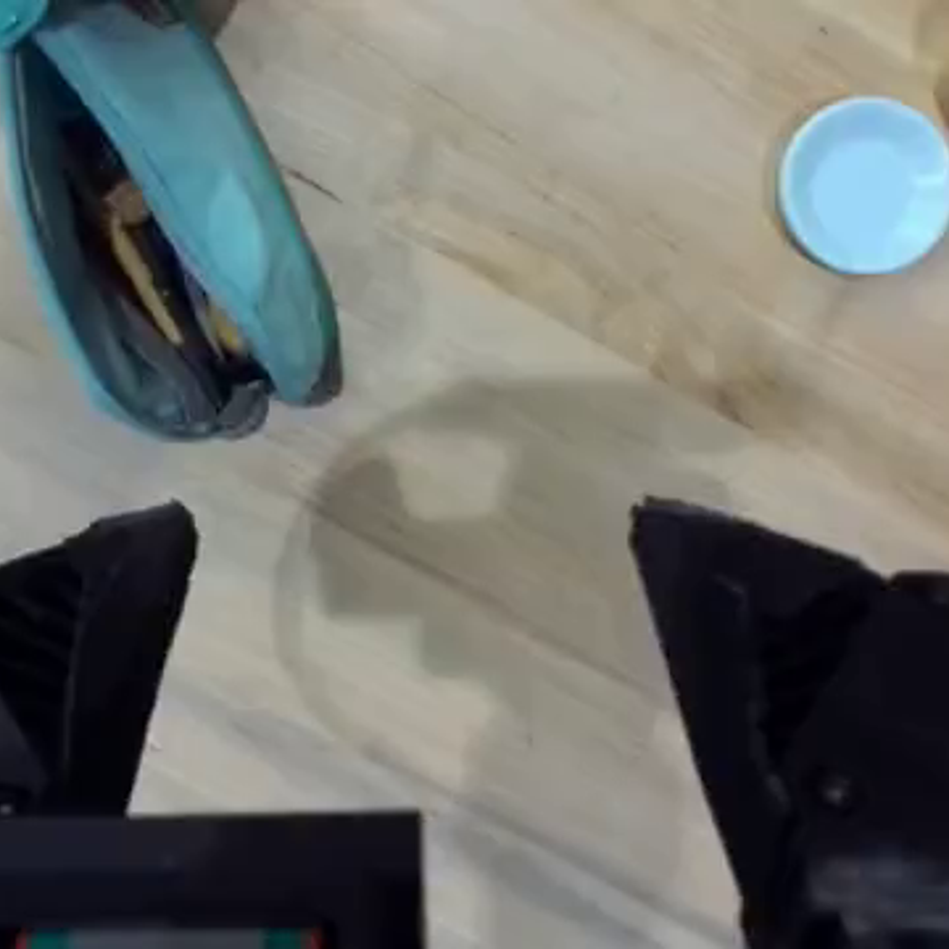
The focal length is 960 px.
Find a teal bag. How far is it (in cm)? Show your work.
Location: (122, 104)
Endpoints: (29, 251), (267, 151)
Size in the image = √((267 - 29)² + (251 - 151)²) = 258 px
Real size ≈ 10.2 cm
Depth = focal length · real size / size in the image = 960 · 10.2 / 258 = 38.0 cm
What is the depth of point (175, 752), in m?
0.466
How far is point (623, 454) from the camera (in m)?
0.456
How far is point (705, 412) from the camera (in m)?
0.455
